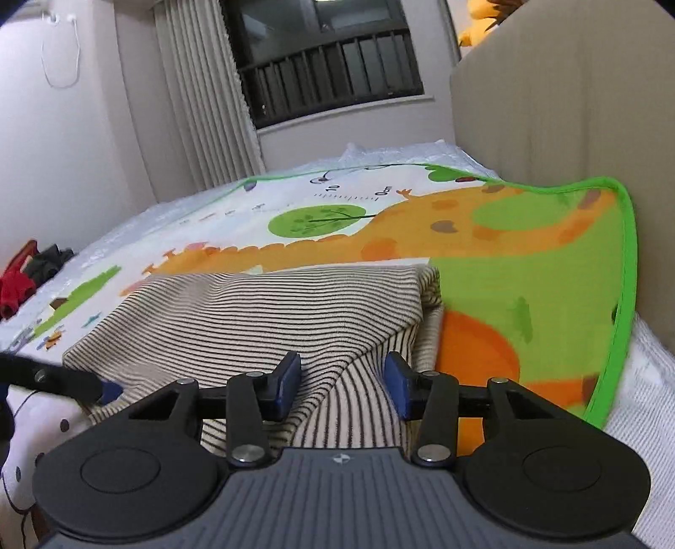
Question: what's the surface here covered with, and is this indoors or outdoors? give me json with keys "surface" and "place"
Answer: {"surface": "colourful cartoon mat", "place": "indoors"}

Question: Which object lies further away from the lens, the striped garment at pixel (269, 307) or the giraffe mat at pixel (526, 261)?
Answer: The giraffe mat

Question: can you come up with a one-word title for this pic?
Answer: laundry

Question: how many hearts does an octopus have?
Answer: an octopus has three hearts.

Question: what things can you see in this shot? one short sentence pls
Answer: there's a striped piece of clothing, a colourful mat, a black gripper with blue tips, a curtain, a window and some red and black fabric.

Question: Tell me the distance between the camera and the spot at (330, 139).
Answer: Approx. 2.06m

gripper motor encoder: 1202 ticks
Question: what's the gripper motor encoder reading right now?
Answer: 1202 ticks

